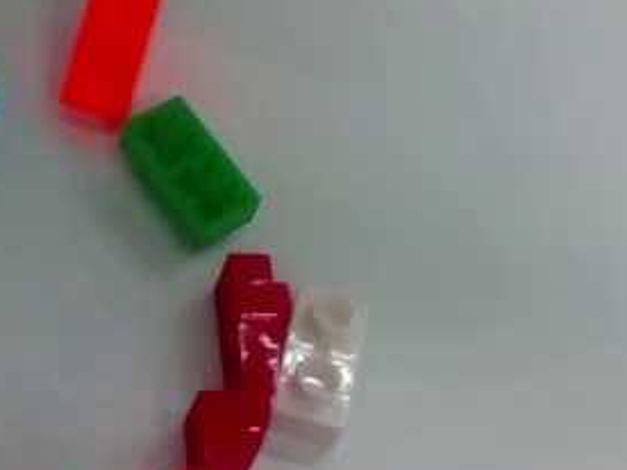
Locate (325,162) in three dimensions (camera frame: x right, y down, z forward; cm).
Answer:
(0.3, -1.7, 31.8)

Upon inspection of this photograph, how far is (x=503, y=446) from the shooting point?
29.1 cm

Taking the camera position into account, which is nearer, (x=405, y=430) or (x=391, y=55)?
(x=405, y=430)

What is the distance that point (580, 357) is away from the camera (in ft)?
1.007

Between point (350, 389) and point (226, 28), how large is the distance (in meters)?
0.097

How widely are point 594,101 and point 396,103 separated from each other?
0.164 ft

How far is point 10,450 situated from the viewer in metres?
0.263

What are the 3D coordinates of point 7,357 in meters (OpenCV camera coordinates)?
(-0.061, 0.025, 0.273)

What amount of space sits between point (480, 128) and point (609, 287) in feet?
0.157

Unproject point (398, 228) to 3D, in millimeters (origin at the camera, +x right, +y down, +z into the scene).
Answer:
(19, -2, 314)

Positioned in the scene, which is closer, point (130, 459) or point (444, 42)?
point (130, 459)

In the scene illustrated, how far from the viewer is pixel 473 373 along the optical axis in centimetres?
29.8

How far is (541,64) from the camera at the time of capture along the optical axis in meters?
0.349

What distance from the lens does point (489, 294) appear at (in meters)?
0.310

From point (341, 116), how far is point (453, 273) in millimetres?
46

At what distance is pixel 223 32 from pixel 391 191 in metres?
0.057

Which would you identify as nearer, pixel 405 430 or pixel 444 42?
pixel 405 430

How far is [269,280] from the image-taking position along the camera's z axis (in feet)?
0.932

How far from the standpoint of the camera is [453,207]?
12.61 inches

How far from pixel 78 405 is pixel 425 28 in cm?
13.6

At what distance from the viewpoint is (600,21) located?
0.362 m
